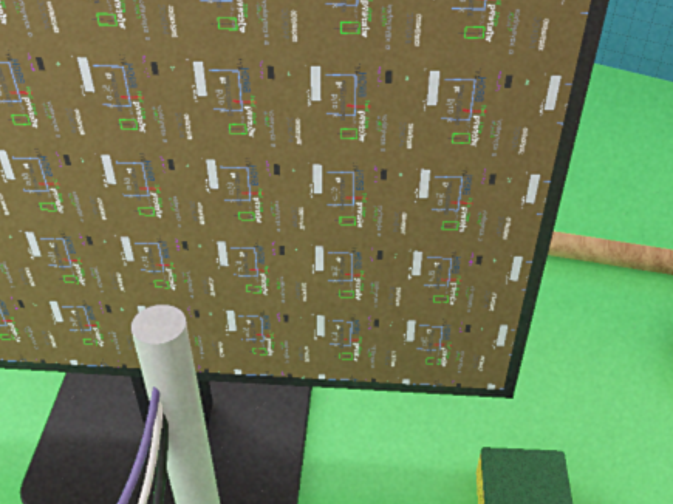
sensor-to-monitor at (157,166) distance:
50.0 cm
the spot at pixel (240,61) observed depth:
45.0 cm
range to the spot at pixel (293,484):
64.3 cm
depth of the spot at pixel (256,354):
60.6 cm
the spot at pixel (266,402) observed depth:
70.5 cm
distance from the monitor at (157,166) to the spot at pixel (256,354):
17.2 cm
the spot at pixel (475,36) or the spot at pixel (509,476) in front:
the spot at pixel (475,36)
